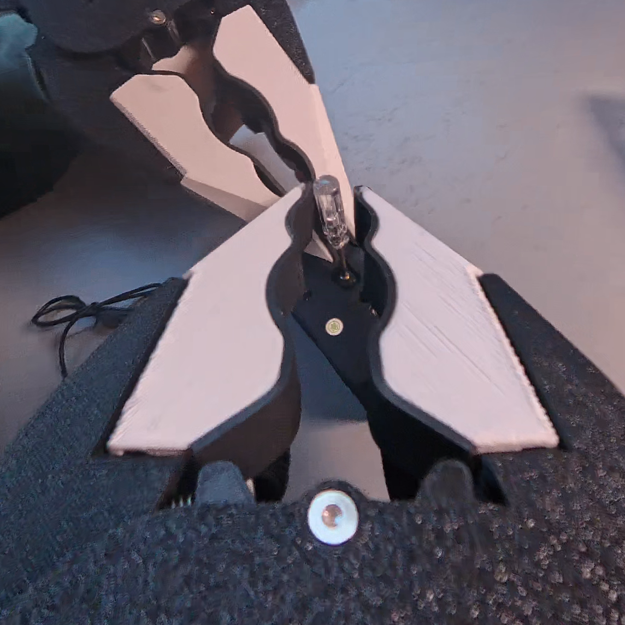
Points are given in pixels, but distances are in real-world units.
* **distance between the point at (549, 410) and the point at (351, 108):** 25 cm
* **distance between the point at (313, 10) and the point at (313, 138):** 24 cm
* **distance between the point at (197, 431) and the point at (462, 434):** 4 cm
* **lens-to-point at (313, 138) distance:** 16 cm
